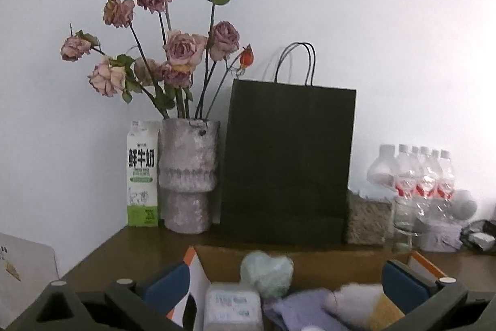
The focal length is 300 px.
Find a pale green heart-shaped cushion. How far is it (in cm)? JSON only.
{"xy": [267, 272], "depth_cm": 35.5}
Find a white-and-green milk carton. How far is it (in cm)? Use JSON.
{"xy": [142, 176], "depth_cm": 60.8}
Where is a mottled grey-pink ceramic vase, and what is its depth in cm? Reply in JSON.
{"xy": [188, 176], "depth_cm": 59.1}
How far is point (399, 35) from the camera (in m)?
0.657
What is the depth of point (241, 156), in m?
0.595
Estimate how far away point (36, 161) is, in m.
0.678
